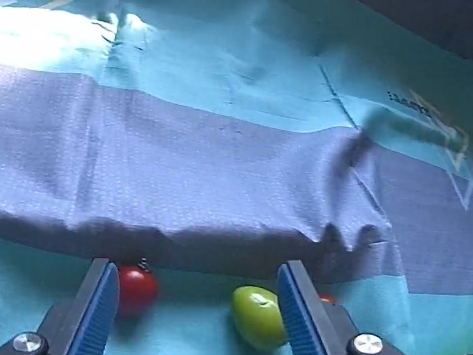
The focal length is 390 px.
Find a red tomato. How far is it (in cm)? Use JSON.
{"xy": [137, 281], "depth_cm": 20.3}
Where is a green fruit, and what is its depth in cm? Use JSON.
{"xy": [258, 324], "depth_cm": 20.7}
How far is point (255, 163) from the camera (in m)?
0.31
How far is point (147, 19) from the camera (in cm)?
36.7
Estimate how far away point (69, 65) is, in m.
0.30
